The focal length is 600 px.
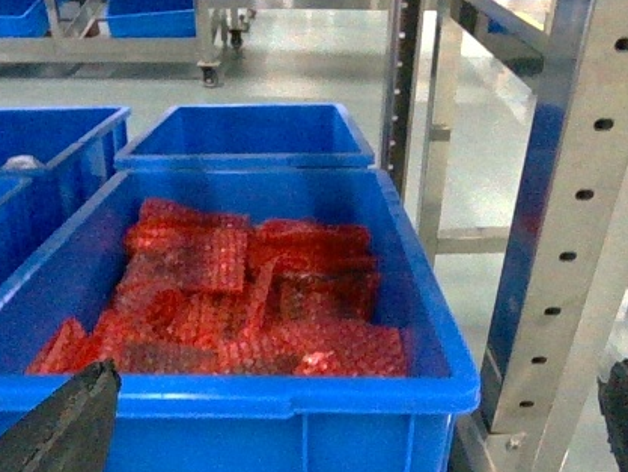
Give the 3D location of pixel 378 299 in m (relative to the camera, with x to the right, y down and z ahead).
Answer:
(0.073, 0.072, 0.687)

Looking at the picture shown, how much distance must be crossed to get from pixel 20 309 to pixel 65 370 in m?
0.06

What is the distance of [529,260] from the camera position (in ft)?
1.43

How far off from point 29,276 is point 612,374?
1.555ft

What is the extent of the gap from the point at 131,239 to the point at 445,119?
0.58m

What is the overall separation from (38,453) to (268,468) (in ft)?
1.04

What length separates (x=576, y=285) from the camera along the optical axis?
431 millimetres

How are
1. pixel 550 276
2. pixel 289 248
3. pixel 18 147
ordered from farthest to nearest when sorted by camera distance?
pixel 18 147
pixel 289 248
pixel 550 276

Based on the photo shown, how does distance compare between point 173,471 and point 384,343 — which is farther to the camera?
point 384,343

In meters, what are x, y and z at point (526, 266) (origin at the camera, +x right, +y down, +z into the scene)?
(0.152, 0.022, 0.438)

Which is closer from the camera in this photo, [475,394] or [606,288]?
[475,394]

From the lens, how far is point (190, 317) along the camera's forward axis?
57.0 centimetres

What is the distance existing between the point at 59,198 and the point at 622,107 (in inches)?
28.27

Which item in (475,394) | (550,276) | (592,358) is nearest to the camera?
(475,394)

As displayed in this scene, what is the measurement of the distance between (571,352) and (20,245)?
24.00 inches

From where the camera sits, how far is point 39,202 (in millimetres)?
776

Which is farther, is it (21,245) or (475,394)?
(21,245)

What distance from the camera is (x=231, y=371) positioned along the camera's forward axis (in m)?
0.49

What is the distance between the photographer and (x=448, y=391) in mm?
350

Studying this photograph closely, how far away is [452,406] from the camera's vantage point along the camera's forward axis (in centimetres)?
34.9

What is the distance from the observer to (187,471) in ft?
1.21

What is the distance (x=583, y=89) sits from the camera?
0.36 meters

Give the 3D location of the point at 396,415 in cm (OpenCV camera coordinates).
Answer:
(4.9, 10.6, 35.7)
